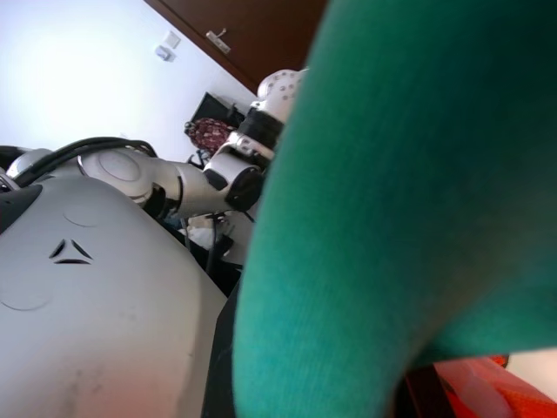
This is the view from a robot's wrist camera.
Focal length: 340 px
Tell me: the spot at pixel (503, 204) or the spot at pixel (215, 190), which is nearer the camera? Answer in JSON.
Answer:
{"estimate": "spot at pixel (503, 204)"}
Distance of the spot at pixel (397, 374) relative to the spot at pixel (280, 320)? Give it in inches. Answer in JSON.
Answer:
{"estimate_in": 1.0}
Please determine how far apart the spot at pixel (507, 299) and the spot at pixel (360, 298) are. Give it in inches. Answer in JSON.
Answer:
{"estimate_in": 1.2}
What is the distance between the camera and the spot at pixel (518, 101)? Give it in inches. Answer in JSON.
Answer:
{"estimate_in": 1.8}
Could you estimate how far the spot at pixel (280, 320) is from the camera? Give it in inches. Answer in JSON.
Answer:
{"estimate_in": 2.2}
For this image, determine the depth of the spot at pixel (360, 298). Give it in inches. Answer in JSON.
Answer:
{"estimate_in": 2.2}
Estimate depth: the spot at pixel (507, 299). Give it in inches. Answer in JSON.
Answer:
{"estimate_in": 2.4}
